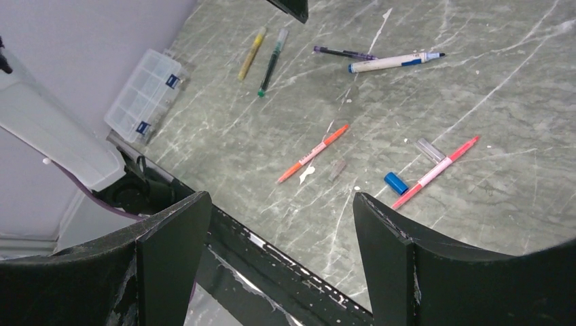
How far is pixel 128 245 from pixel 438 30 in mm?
496

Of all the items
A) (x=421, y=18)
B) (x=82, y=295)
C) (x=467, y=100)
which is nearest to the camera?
(x=82, y=295)

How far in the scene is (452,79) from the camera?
407 mm

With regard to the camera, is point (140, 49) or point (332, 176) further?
point (140, 49)

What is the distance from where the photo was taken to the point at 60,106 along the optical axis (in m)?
0.349

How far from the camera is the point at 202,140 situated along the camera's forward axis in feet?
1.910

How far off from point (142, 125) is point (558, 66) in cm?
69.7

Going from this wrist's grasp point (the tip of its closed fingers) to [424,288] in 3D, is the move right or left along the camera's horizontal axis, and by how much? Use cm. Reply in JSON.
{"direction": "right", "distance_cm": 3.7}

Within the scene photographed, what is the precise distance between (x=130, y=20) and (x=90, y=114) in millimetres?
233

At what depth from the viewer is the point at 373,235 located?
0.111 meters

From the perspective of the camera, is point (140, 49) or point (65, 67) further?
point (140, 49)

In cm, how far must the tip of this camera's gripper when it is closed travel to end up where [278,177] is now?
33.1

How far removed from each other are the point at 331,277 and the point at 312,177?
0.476 feet

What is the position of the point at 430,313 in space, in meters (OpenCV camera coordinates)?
(0.032, 0.036, 0.069)

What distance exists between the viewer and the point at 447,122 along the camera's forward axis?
392 mm

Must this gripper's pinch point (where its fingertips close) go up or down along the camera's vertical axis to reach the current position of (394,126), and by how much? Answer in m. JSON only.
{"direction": "up", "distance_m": 0.069}

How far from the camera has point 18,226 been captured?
64.3 cm

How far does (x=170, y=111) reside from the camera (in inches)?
25.71

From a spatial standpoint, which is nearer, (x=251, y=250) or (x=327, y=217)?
(x=327, y=217)

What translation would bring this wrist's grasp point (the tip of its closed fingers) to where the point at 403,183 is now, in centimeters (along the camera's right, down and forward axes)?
(15.0, 0.9, 23.5)

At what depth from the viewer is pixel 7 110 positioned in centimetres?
30.7

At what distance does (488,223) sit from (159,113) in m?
0.629

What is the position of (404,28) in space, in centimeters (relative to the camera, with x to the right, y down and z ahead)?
(17.6, -21.1, 46.4)

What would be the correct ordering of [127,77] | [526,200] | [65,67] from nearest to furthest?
[526,200] → [65,67] → [127,77]

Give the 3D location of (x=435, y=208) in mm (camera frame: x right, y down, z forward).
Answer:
(178, 59, 368)

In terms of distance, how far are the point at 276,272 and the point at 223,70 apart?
41.9 cm

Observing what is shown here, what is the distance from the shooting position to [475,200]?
0.352 meters
